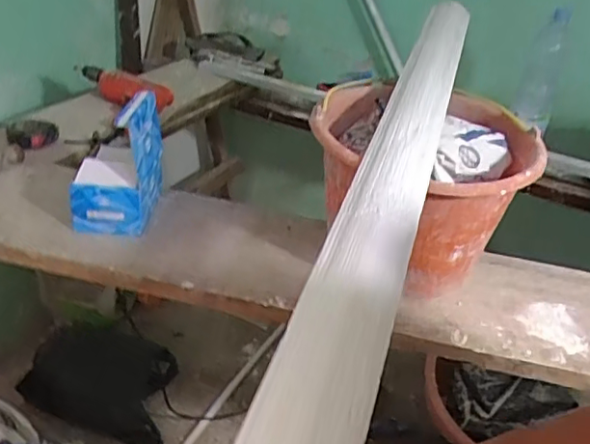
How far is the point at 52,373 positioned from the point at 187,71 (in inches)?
31.49

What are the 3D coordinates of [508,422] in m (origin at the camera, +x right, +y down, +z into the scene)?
(0.531, 0.498, 1.478)

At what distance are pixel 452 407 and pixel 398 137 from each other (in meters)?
1.142

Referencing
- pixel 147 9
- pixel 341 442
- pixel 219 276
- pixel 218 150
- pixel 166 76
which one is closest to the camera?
pixel 341 442

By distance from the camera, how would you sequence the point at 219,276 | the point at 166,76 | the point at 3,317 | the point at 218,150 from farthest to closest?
1. the point at 218,150
2. the point at 3,317
3. the point at 166,76
4. the point at 219,276

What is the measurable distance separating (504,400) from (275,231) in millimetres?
926

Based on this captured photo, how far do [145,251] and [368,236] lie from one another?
0.362 m

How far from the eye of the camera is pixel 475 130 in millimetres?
720

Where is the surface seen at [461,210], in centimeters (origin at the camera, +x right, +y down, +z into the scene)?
(17.5, -1.2, 62.4)

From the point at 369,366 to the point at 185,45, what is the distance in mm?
1650

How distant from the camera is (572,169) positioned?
122.1cm

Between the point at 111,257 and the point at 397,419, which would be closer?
the point at 111,257

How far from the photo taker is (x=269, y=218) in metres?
0.856

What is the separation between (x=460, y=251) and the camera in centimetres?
68.8

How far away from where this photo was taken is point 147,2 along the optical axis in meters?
1.795

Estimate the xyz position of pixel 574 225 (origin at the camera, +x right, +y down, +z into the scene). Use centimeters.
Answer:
(59.7, 0.7, 127.1)

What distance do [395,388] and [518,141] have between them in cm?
107.6

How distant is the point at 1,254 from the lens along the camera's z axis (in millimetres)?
775

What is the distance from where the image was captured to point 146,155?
0.815 m

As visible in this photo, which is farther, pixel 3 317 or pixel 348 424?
pixel 3 317

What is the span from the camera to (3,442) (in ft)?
3.715

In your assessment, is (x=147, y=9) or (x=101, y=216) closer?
(x=101, y=216)

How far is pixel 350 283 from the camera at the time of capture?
44.1 cm
